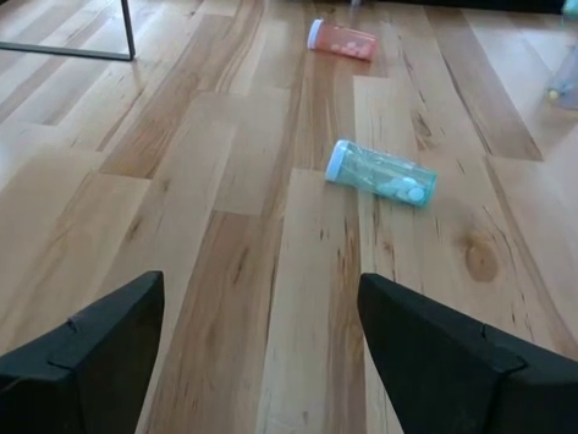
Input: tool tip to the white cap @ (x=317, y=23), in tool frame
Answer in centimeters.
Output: To get to the white cap @ (x=317, y=23): 6.9 cm right, 10.7 cm up and 32.6 cm forward.
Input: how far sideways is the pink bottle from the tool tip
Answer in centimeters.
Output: It comes to 9.7 cm right.
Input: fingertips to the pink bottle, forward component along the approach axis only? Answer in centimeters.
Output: Approximately 31.8 cm.
